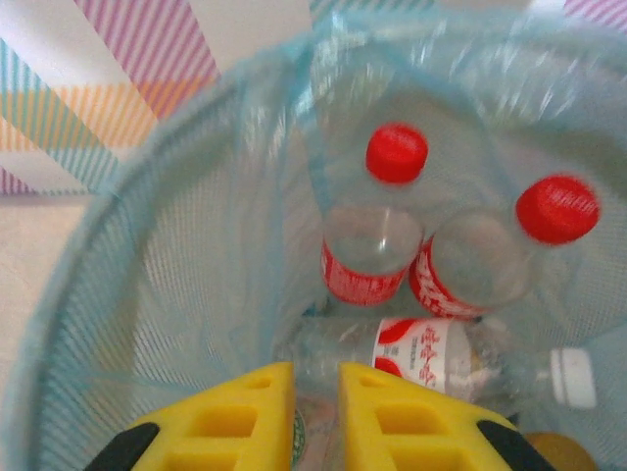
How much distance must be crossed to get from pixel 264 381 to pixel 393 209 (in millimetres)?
163

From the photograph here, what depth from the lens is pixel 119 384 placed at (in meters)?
0.148

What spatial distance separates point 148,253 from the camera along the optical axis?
0.164m

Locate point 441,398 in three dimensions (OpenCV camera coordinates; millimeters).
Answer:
(24, 30, 70)

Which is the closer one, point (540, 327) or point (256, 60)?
point (256, 60)

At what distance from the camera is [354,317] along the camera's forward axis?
29.8 cm

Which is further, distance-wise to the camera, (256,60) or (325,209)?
(325,209)

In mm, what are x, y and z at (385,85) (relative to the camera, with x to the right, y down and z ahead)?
(36, -71, 180)

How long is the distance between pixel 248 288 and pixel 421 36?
0.157 metres

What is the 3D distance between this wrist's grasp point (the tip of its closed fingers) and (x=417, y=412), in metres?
0.029

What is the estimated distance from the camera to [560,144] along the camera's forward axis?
0.177 metres

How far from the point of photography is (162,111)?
0.385m

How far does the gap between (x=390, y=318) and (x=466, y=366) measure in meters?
0.061

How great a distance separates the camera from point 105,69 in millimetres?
342

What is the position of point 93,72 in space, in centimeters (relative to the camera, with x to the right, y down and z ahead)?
(-19.5, -14.9, 34.5)

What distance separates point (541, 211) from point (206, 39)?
274 mm

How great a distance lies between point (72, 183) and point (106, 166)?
0.084m

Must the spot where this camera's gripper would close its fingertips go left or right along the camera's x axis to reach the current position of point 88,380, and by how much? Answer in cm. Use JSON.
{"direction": "left", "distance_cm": 8.1}

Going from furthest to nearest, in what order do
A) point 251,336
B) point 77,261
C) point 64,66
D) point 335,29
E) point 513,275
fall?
point 64,66 → point 251,336 → point 513,275 → point 335,29 → point 77,261

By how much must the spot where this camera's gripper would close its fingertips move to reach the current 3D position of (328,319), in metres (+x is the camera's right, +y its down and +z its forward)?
(0.015, 0.032, 0.219)

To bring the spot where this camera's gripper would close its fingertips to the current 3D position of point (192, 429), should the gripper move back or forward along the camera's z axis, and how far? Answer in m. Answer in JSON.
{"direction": "back", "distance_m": 0.029}

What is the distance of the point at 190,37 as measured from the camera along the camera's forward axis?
1.006ft

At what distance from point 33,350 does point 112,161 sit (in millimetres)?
399

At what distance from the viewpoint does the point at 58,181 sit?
0.522 metres

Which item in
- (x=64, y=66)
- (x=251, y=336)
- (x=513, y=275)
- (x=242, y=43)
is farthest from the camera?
(x=64, y=66)

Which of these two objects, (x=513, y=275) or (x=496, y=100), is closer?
(x=496, y=100)

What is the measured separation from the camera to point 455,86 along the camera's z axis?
174 millimetres
